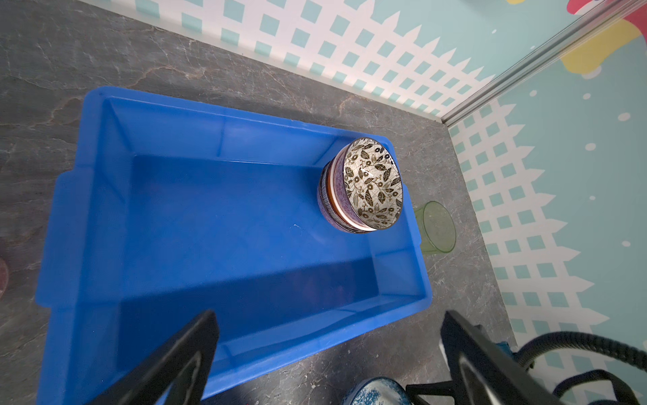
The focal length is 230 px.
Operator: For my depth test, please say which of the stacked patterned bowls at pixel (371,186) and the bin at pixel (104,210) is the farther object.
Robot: stacked patterned bowls
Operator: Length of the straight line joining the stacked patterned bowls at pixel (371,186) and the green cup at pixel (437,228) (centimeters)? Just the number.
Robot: 13.3
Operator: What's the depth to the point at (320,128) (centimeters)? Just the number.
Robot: 30.7
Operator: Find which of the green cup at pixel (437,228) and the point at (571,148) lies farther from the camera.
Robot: point at (571,148)
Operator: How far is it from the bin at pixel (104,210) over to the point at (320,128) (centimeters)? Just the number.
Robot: 23.6
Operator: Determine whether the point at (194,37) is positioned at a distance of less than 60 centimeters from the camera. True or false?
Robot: true
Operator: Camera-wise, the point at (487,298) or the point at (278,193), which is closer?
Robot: point at (278,193)
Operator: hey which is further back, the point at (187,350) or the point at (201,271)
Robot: point at (201,271)
